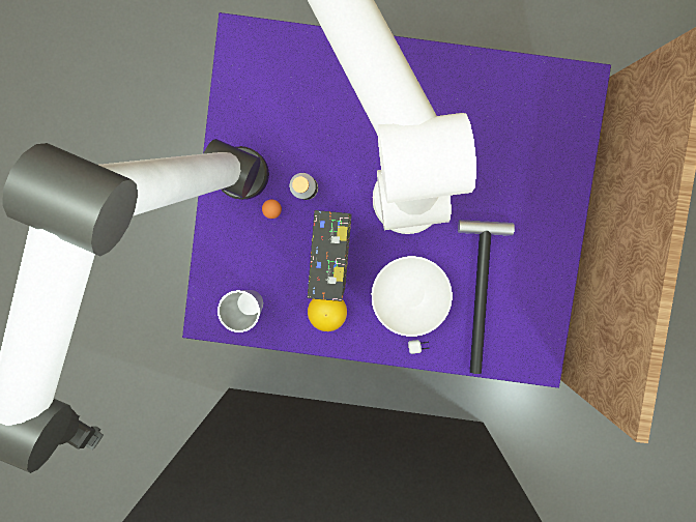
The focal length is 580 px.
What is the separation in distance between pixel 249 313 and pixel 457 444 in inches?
30.52

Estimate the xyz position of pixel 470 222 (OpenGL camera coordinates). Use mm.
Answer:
(250, 79, -1183)

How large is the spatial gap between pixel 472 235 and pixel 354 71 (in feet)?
1.700

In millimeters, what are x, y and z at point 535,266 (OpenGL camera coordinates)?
(391, -12, -1208)

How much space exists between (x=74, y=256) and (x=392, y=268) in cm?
71.7

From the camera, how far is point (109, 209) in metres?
0.546

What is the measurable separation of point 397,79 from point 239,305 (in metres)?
0.631

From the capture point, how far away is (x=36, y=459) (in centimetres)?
66.4

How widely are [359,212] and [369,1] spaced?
1.567 ft

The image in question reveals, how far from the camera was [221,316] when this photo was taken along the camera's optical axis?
1.123 metres

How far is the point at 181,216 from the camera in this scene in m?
1.846

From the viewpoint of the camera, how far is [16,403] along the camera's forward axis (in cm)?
62.9

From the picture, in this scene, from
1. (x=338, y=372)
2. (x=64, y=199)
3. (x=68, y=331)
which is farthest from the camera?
(x=338, y=372)

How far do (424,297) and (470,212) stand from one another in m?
0.201

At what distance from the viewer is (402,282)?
1213mm

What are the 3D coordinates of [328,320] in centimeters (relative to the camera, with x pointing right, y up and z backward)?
(-3.7, -11.8, -115.4)

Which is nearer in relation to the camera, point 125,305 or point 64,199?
point 64,199

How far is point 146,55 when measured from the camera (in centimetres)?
181.3

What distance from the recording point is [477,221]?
3.897 feet

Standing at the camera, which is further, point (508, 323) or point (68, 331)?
point (508, 323)

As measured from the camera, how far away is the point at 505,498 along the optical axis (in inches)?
52.71

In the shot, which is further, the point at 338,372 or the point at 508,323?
the point at 338,372

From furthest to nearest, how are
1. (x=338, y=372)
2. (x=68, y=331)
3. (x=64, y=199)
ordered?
(x=338, y=372), (x=68, y=331), (x=64, y=199)
